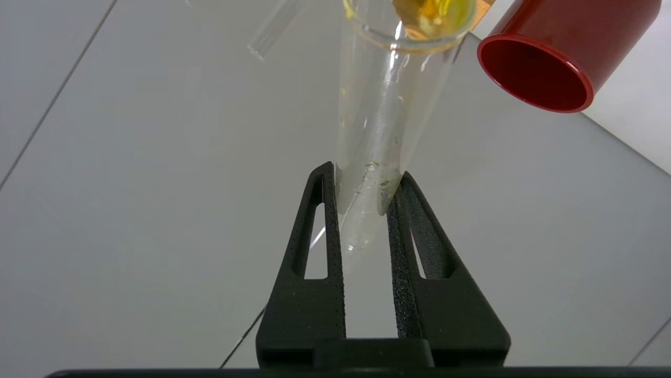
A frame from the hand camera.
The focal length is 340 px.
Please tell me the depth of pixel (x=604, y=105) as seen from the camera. 14.6 inches
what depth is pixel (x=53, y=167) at 18.9 inches
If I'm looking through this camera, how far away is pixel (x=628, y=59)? 11.4 inches
